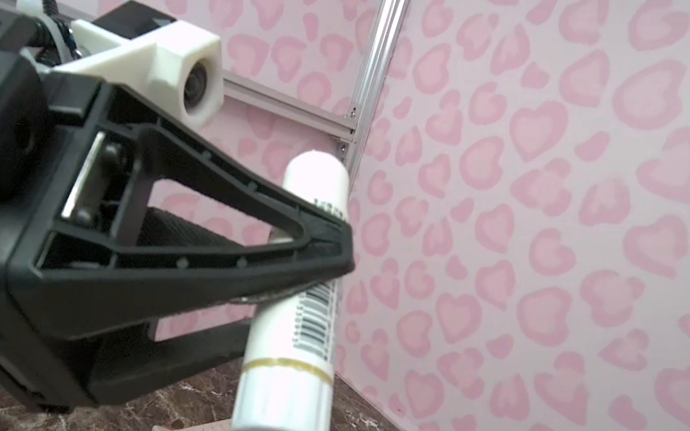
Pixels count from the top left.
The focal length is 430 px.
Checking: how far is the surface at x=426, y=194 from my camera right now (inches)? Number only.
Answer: 29.3
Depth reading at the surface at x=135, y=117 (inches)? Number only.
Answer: 4.9
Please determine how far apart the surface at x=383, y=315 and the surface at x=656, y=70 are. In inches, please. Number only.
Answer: 18.4
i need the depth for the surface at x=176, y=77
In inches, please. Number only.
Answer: 6.7
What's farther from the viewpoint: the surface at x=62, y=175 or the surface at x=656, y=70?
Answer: surface at x=656, y=70
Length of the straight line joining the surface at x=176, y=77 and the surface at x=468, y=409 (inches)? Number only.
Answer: 24.2
